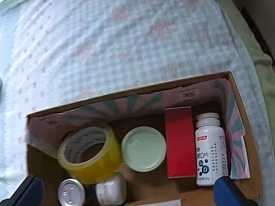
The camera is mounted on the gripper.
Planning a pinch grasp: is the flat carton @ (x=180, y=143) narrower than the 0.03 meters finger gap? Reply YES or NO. NO
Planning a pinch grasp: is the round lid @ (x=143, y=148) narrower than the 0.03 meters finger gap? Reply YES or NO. NO
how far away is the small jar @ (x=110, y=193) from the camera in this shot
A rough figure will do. Roughly 28 centimeters from the viewpoint.
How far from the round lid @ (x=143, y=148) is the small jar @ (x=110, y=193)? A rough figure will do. Roughly 8 centimeters in a straight line.
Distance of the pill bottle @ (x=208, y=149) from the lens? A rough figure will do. Maybe 26 centimeters.
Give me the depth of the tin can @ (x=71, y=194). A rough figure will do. 30 centimeters.
